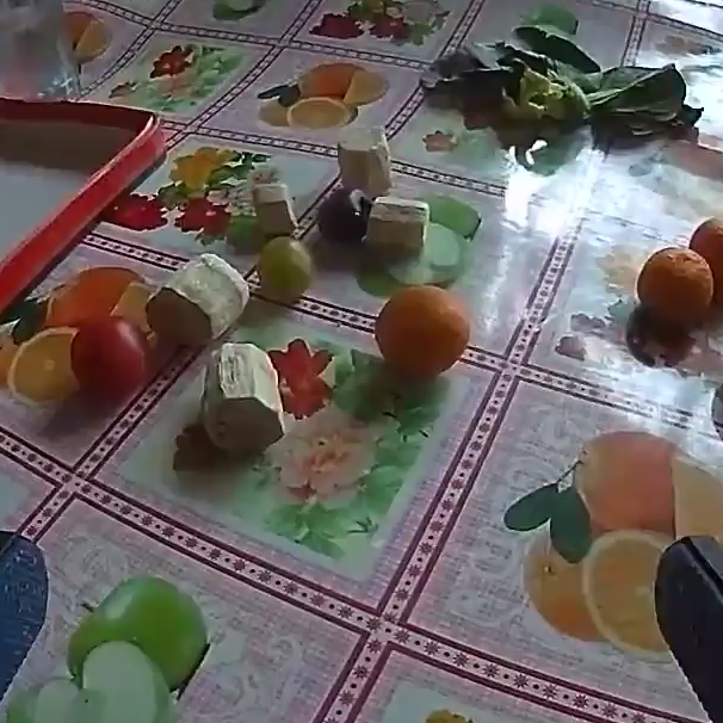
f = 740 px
Side to side, the width of the large round orange seen at (424, 331) is about 3.4 centimeters.
Along the camera's viewing axis, the green fruit seen at (146, 611) is 21.4 centimeters out.
